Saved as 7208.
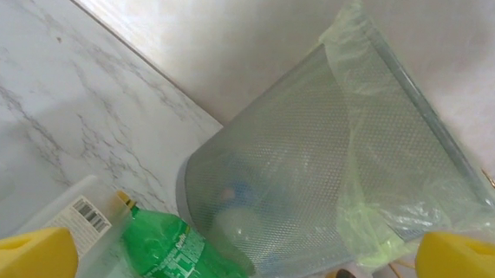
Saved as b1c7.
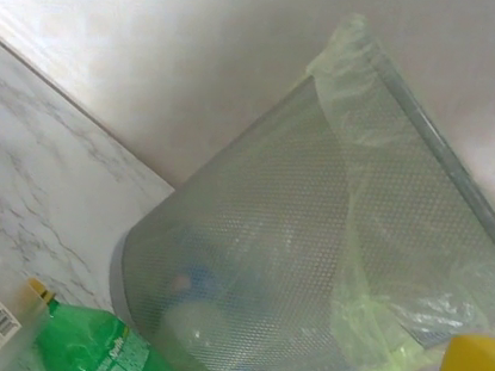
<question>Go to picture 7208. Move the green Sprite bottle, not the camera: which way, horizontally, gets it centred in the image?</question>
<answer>right</answer>
